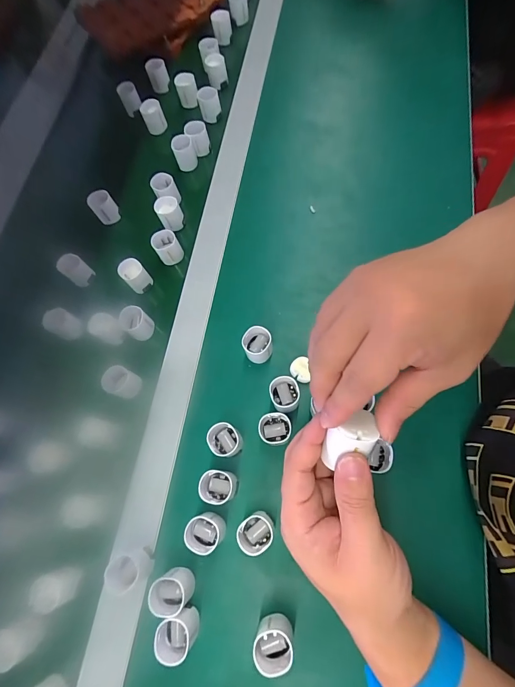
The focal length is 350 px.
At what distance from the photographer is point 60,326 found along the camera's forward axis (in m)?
0.415

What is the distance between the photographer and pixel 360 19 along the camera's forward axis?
2.319ft

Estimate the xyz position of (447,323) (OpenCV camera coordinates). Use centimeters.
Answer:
(9.3, -1.0, 16.9)

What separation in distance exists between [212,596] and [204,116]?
0.609 metres

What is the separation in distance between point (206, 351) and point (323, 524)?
232 mm

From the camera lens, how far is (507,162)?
2.992 feet

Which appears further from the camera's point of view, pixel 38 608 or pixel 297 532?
pixel 38 608

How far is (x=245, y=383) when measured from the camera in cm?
38.1

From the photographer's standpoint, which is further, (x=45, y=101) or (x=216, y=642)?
(x=45, y=101)

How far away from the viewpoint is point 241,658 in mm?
296

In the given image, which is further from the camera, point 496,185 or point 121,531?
point 496,185

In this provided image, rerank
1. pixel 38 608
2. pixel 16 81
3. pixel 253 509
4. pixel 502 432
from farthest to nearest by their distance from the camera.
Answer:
pixel 16 81
pixel 38 608
pixel 253 509
pixel 502 432

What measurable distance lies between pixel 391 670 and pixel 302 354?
0.832 ft

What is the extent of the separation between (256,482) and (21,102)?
1.627 m

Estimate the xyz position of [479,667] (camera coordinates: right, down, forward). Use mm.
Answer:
(152, 222, 238)

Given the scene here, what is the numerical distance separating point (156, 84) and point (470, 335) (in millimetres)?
623

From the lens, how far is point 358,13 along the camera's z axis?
713 mm

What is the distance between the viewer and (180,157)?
48.4cm

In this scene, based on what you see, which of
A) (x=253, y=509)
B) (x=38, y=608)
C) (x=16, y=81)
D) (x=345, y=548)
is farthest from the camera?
(x=16, y=81)

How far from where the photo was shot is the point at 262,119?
0.472m

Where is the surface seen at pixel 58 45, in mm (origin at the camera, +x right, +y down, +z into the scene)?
(-685, -1030, 1197)

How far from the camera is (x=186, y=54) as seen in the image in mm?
591

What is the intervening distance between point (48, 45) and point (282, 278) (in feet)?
4.587
